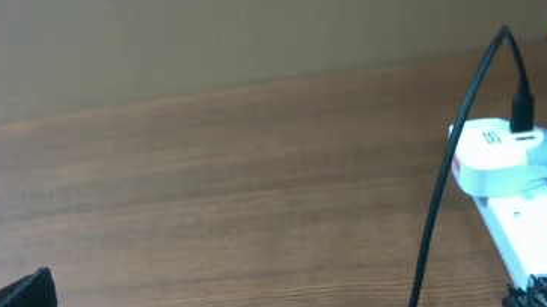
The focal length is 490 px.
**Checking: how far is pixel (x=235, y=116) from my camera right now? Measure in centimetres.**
about 55.5 centimetres

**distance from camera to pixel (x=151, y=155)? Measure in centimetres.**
about 51.2 centimetres

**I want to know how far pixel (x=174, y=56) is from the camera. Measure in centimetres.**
about 61.0 centimetres

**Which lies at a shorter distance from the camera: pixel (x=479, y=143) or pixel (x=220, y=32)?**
pixel (x=479, y=143)

